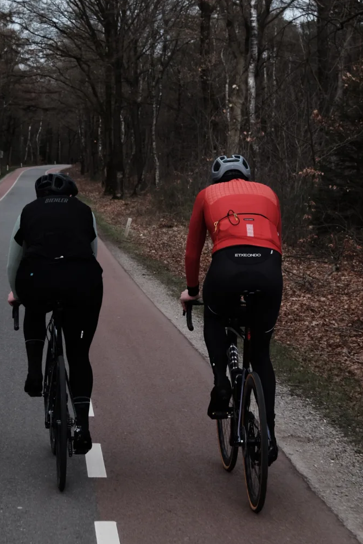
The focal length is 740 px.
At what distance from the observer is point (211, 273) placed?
4.32 m

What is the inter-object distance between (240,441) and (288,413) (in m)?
2.10

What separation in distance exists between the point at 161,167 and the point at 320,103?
36880 millimetres

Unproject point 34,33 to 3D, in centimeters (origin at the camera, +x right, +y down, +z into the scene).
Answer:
(-694, -1124, 3512)

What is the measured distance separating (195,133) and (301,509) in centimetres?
4428

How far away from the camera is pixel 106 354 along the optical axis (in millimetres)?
8427

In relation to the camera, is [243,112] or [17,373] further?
[243,112]

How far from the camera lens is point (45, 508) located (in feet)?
14.0

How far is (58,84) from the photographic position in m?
49.8

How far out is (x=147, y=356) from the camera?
27.6 ft

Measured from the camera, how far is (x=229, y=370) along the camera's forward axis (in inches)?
184

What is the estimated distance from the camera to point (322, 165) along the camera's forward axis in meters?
16.9

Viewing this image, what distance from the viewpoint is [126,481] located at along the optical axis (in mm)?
4777

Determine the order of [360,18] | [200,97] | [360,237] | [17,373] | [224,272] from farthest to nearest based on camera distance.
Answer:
1. [200,97]
2. [360,237]
3. [360,18]
4. [17,373]
5. [224,272]

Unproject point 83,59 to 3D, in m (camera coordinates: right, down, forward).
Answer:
(-4.93, -10.73, 37.57)

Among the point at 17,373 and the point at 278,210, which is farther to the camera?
the point at 17,373

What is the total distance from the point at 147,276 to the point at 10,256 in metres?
10.9

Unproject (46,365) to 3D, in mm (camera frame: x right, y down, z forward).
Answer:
(-900, 624, 4961)

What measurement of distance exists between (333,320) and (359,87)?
23.9ft

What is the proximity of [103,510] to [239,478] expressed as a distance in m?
1.03

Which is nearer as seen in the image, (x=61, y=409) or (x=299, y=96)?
(x=61, y=409)

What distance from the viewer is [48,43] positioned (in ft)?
118

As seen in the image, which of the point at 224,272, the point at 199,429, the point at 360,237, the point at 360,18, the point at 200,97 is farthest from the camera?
the point at 200,97
